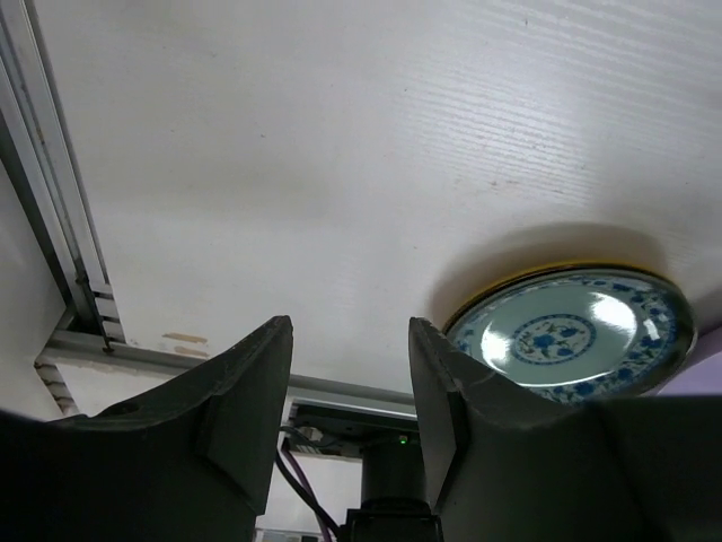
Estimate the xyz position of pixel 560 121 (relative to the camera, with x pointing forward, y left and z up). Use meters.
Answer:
(0.184, -0.083, 0.062)

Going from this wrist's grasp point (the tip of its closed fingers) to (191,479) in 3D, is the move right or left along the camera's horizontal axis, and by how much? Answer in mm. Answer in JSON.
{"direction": "left", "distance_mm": 20}

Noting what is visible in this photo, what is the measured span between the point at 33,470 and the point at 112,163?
0.202 meters

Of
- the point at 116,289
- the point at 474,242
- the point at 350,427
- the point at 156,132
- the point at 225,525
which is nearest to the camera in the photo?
the point at 225,525

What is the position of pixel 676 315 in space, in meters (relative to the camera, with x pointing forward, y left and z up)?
(0.248, -0.178, -0.026)

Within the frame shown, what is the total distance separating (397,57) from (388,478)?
331mm

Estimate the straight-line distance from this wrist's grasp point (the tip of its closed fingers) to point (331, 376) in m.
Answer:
0.203

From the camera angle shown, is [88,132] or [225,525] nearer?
[225,525]

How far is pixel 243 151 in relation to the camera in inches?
7.94

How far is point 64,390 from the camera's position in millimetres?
388

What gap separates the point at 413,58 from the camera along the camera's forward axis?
0.554ft

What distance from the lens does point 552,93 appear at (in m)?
0.176

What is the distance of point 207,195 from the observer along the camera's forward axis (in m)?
0.221

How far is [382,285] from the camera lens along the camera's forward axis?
262 millimetres

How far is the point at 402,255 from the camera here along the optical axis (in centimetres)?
24.4

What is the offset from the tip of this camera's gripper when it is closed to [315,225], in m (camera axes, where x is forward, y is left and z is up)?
(0.082, 0.018, 0.040)

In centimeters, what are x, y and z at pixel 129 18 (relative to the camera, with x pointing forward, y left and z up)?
(16.4, 8.5, 9.2)

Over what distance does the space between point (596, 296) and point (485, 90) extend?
142mm

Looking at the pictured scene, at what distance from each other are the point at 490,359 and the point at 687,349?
0.115 metres

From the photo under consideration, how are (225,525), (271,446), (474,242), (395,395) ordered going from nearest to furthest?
(225,525) → (271,446) → (474,242) → (395,395)

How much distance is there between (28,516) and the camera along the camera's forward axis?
0.040 metres

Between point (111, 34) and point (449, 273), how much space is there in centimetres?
19.0

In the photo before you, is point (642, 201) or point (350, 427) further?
point (350, 427)

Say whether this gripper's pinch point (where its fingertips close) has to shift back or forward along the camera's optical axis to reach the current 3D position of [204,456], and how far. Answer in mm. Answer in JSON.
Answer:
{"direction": "back", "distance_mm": 77}

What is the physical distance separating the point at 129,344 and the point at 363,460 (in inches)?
8.84

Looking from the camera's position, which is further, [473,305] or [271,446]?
[473,305]

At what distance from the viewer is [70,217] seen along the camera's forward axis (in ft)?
0.810
